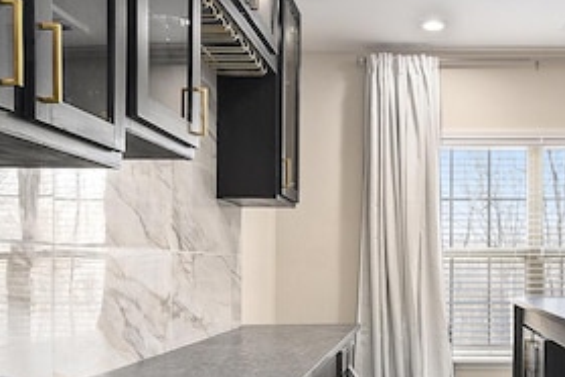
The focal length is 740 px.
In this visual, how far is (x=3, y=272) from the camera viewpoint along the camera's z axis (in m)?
1.74

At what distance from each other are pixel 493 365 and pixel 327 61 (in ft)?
7.34

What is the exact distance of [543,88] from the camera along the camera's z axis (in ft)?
15.1

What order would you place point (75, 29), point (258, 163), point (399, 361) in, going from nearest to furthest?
point (75, 29) < point (258, 163) < point (399, 361)

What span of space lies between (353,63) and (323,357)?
284cm

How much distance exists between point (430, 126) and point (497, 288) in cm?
113

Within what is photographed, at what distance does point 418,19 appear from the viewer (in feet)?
13.8

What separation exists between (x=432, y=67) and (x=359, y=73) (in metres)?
0.49

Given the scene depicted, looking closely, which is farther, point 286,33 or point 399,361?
point 399,361

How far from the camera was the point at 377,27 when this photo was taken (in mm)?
4389

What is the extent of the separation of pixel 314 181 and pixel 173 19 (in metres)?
2.96

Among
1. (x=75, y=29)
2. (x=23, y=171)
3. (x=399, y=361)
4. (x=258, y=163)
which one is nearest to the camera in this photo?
(x=75, y=29)

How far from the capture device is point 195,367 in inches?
87.3

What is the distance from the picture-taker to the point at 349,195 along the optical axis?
479cm

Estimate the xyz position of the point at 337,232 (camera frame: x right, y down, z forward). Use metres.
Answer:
(0.36, 0.28, 4.78)

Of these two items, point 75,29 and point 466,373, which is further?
point 466,373

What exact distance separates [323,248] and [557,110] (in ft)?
5.75

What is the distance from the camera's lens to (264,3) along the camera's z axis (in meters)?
3.09

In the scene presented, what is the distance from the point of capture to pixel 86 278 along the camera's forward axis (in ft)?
6.95

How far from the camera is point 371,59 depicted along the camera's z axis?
4.70m

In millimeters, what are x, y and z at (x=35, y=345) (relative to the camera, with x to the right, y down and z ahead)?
(-573, 378, 1845)

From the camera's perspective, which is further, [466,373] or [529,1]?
[466,373]

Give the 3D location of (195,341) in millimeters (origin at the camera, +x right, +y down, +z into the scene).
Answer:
(-339, 615, 2996)
